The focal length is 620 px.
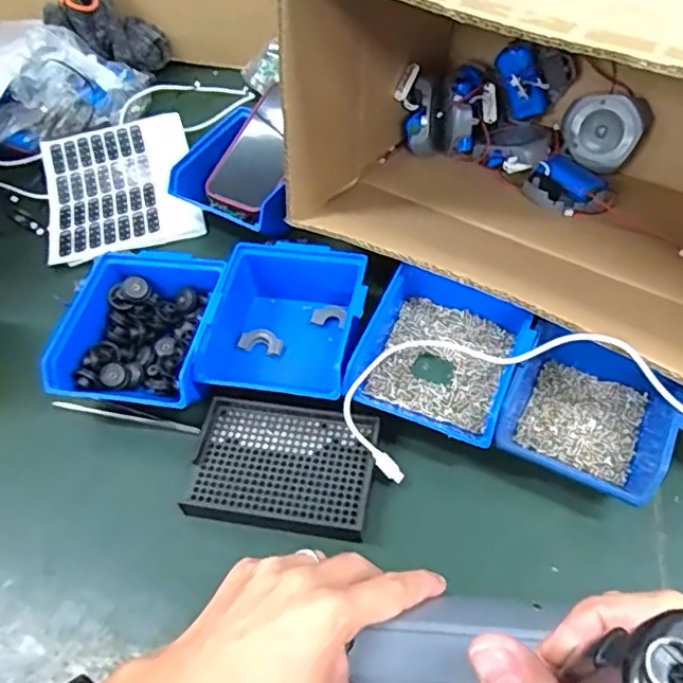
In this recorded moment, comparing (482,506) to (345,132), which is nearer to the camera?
(482,506)

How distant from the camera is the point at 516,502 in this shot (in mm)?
461

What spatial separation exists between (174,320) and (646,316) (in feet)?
1.303

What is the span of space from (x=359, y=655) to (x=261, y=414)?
0.707ft

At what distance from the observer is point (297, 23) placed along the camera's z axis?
441 millimetres

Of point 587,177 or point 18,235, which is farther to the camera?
point 18,235

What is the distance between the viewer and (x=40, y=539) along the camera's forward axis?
0.475m

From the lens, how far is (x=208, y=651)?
1.041 ft

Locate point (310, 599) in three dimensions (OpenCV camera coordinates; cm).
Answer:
(-1.5, 13.1, 32.3)

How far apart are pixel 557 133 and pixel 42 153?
1.891 feet

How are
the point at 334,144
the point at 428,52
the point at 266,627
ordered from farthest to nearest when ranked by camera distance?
the point at 428,52, the point at 334,144, the point at 266,627

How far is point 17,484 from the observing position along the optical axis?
0.503 metres

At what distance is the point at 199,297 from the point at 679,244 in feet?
1.409

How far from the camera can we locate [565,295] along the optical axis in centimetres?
48.9

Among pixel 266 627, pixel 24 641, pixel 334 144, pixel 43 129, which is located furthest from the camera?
pixel 43 129

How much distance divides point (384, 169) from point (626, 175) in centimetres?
25.1

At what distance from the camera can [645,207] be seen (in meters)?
0.582

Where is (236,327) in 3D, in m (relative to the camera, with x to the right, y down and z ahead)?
(-0.094, -0.013, 0.567)

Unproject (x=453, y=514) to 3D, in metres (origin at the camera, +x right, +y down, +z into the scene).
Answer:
(0.083, 0.126, 0.460)

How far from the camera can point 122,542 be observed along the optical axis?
1.534 ft

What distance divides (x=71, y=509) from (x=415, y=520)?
0.260 m

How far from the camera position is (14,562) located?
46.8 cm

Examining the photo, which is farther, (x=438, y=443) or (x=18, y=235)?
(x=18, y=235)
